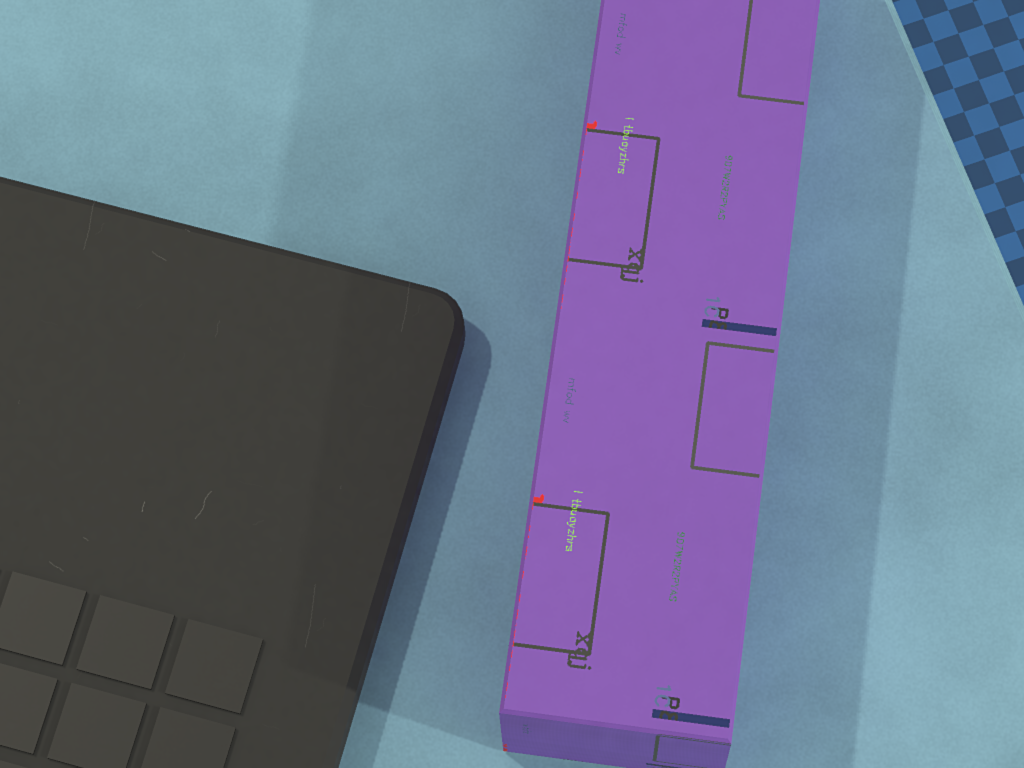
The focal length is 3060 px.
The spot at (875, 689) lies at roughly 63.2 cm from the camera.
The estimated depth of the spot at (45, 132) from the camera is 67.3 cm.
Looking through the camera, the spot at (611, 164) is about 62.5 cm away.
The range from the camera to the spot at (341, 655) is 62.4 cm.
The distance from the camera to the spot at (349, 680) comes out to 62.2 cm.
The spot at (904, 0) sits 166.1 cm from the camera.
The distance from the camera to the spot at (509, 569) comes out to 64.1 cm.
The real-world distance between the spot at (875, 689) and the spot at (904, 0) is approximately 107.3 cm.
